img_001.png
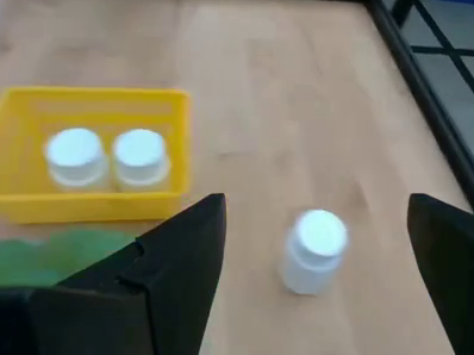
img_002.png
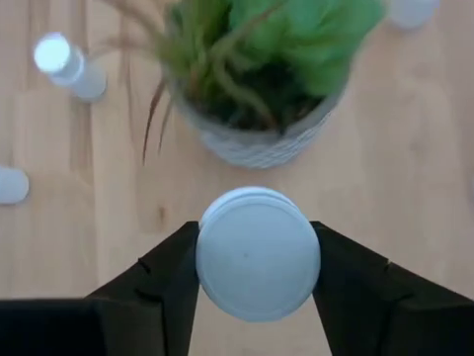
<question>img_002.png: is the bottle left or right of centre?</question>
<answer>left</answer>
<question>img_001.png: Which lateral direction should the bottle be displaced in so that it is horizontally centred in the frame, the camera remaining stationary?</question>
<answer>left</answer>
